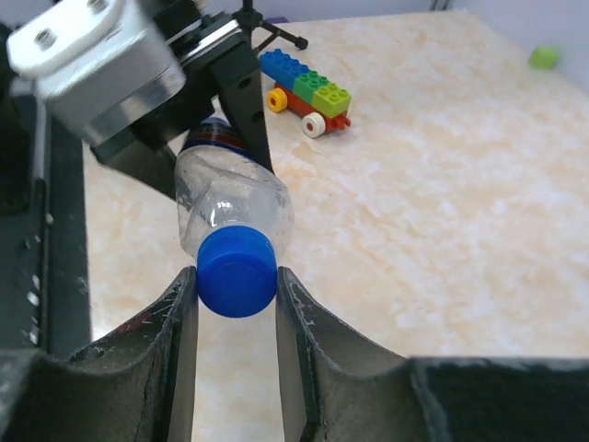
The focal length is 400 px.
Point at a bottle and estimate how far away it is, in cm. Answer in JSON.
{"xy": [235, 211], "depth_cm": 17.0}
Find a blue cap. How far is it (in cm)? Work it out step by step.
Location: (235, 257)
Edges: (236, 226), (236, 317)
Apparent span = 317 − 226 = 91 px
Real span ≈ 3.3 cm
Depth = focal length × real span ÷ apparent span = 400 × 3.3 ÷ 91 = 14.5 cm
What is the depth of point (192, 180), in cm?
18.9
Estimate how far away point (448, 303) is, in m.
0.340
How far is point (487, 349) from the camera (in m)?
0.315
